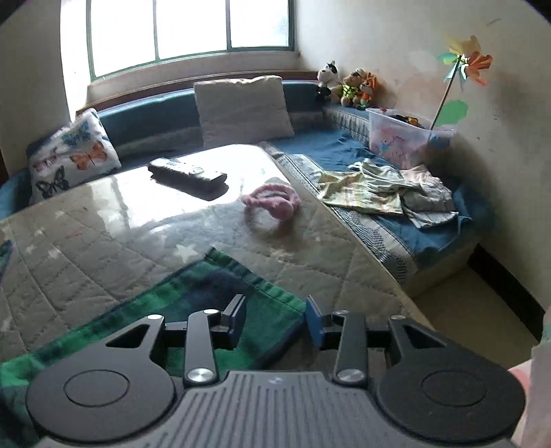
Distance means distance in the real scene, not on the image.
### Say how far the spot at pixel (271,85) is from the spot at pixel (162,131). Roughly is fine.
77 cm

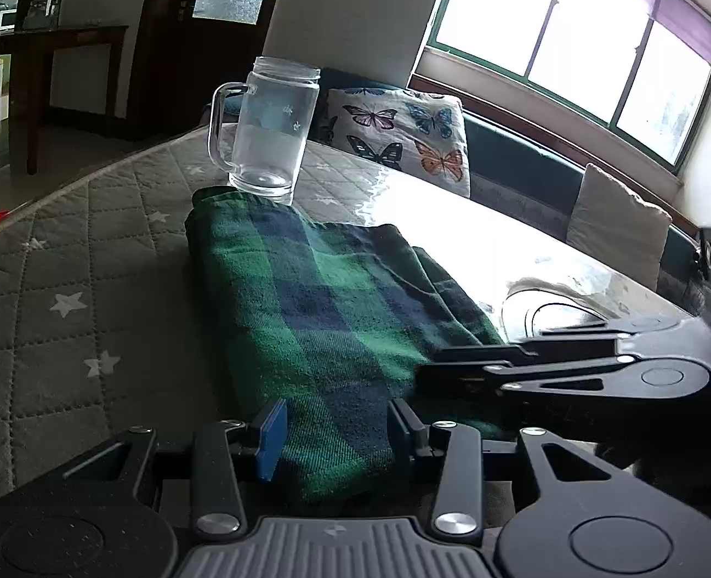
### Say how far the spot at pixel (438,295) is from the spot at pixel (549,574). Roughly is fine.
25 cm

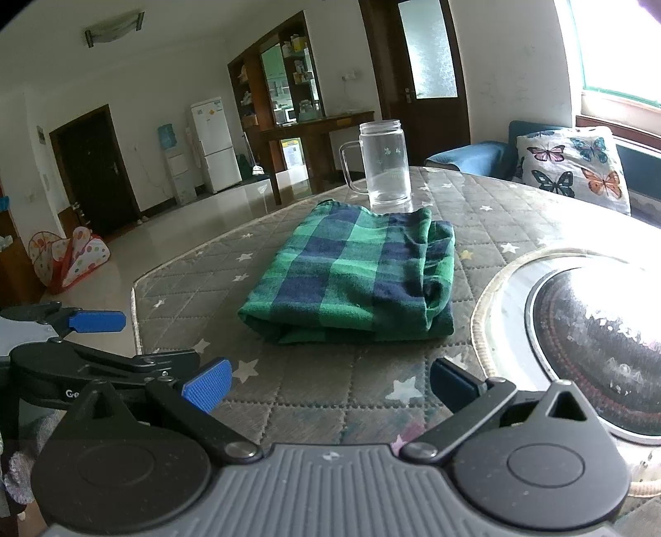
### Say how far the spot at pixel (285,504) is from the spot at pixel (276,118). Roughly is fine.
525 cm

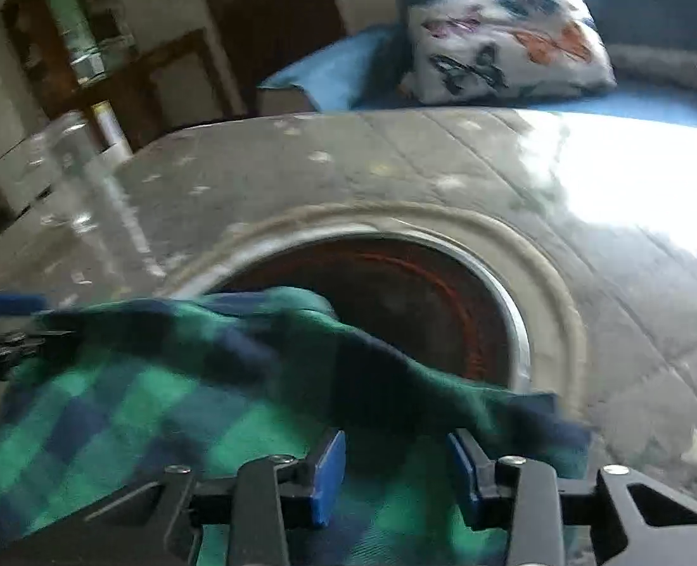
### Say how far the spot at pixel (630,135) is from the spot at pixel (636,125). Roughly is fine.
3 cm

